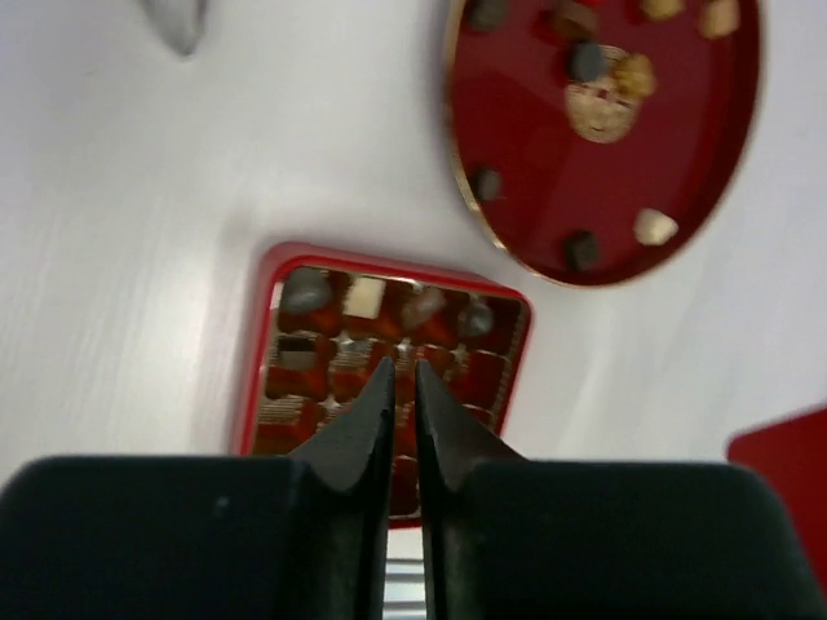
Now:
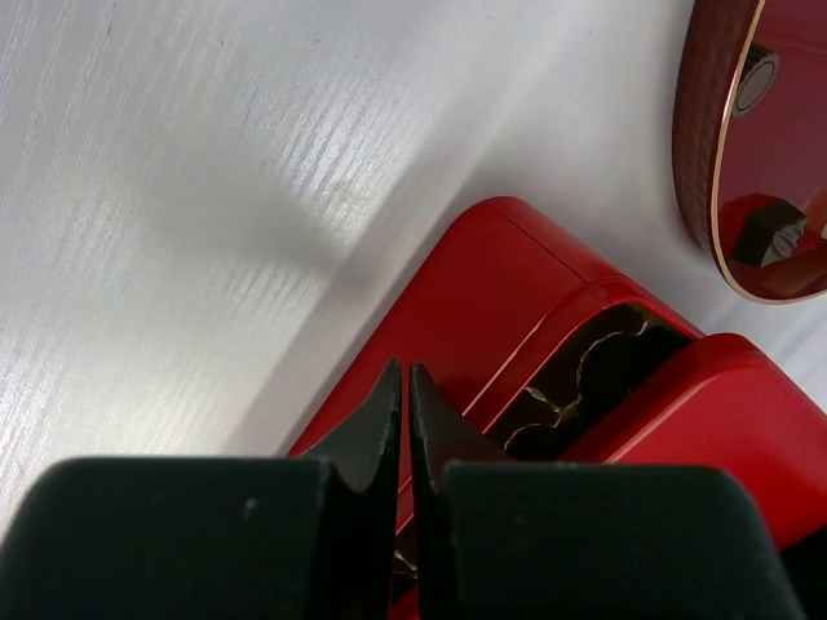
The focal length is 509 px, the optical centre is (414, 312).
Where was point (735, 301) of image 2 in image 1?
[597, 297]
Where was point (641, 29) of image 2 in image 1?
[422, 181]
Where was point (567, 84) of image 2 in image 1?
[395, 212]
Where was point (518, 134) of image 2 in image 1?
[380, 239]
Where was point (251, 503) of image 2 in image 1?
on the gripper
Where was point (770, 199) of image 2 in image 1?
[567, 231]
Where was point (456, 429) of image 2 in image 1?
on the gripper
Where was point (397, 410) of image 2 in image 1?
on the gripper
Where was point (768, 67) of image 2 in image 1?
[488, 178]
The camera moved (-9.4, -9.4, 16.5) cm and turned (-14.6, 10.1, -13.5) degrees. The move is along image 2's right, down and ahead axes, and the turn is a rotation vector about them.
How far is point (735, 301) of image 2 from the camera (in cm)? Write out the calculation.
Match in image 1: (597, 297)
Lens distortion: small
Corrected for the turn = (597, 297) rotated by (14.6, -10.1, 13.5) degrees = (519, 201)
Disparity in x = 519 - 735 = -216 px
Pixels from centre = 519 - 414 = 105 px
Depth = (focal length * move right - pixels from centre * move ahead) / disparity = (509 * (-9.4) - 105 * 16.5) / (-216) = (-4784.6 - 1732.5) / (-216) = -6517.1 / (-216) = 30.2 cm
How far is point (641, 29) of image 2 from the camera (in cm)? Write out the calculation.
Match in image 1: (422, 181)
Lens distortion: small
Corrected for the turn = (422, 181) rotated by (14.6, -10.1, 13.5) degrees = (379, 24)
Disparity in x = 379 - 641 = -262 px
Pixels from centre = 379 - 414 = -35 px
Depth = (focal length * move right - pixels from centre * move ahead) / disparity = (509 * (-9.4) - (-35) * 16.5) / (-262) = (-4784.6 - (-577.5)) / (-262) = -4207.1 / (-262) = 16.1 cm
